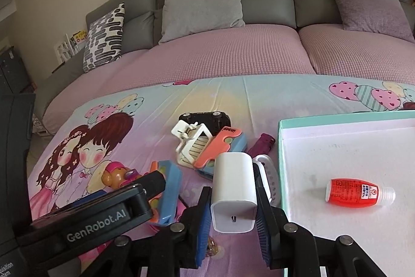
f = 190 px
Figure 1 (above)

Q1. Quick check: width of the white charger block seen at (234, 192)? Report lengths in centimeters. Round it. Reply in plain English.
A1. About 3 cm, judging by the image.

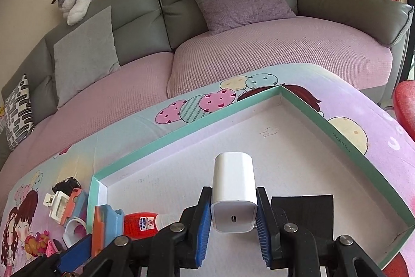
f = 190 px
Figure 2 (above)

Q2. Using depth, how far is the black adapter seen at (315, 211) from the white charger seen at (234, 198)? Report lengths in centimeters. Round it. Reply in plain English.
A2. Straight line: 7 cm.

